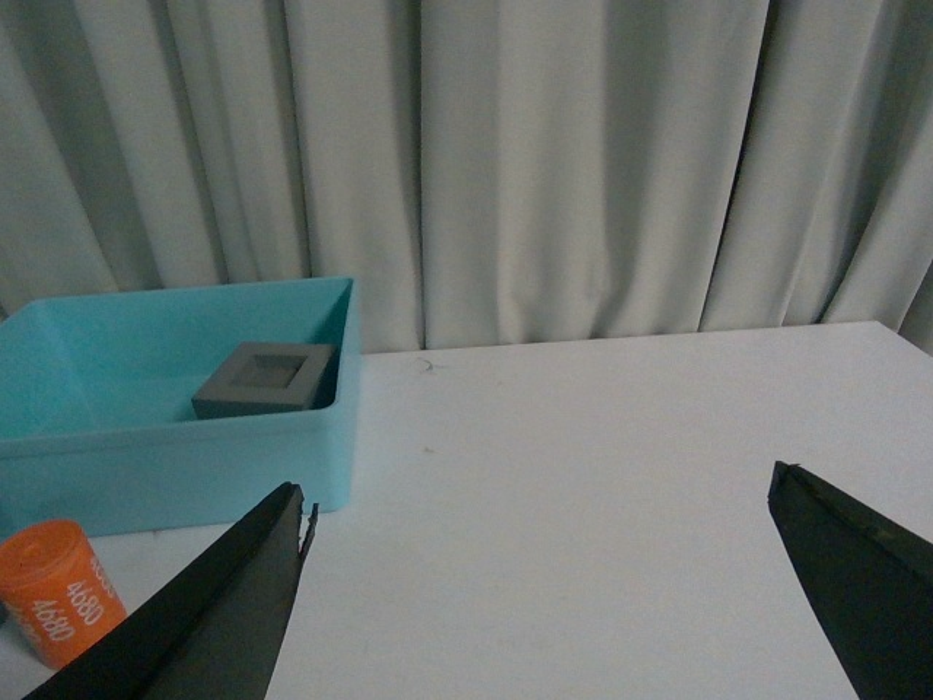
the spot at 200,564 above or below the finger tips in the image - Below.
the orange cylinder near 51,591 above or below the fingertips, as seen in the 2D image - Below.
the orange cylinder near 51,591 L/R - Left.
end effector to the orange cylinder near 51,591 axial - 13.1 centimeters.
